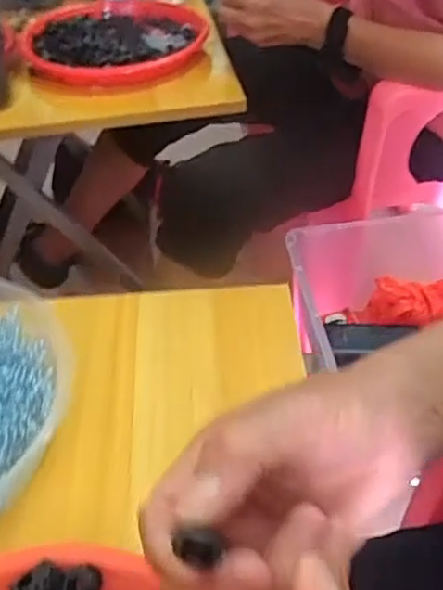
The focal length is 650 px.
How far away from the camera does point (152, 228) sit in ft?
4.573

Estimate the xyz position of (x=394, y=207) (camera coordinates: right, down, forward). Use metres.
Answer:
(0.249, -0.126, 0.914)

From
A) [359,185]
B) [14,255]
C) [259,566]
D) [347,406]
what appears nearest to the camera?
[259,566]

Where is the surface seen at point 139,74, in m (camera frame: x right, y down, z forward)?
(-0.097, -0.261, 0.760)

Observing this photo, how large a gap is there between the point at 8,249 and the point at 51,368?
829 millimetres

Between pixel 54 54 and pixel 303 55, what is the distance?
308mm

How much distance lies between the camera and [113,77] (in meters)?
0.762

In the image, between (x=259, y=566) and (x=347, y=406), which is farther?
(x=347, y=406)

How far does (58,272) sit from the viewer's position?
120.3cm

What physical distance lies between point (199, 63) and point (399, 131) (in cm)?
26.4

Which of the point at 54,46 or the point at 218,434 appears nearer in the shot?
the point at 218,434

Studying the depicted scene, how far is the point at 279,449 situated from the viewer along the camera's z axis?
24.0 centimetres

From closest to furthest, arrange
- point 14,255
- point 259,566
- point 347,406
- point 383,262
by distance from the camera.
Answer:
point 259,566
point 347,406
point 383,262
point 14,255

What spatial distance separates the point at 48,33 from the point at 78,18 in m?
0.064

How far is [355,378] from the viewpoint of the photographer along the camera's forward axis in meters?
0.283

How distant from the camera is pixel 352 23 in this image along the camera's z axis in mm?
719

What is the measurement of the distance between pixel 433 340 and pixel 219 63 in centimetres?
59.9

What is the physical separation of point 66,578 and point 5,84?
0.623 m

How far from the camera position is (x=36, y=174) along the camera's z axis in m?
1.278

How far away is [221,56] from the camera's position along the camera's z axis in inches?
32.26

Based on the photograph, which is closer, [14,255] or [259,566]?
[259,566]

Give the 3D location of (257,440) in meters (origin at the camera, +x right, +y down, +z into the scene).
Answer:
(0.013, 0.053, 0.238)

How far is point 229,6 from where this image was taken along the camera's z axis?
75.2 cm
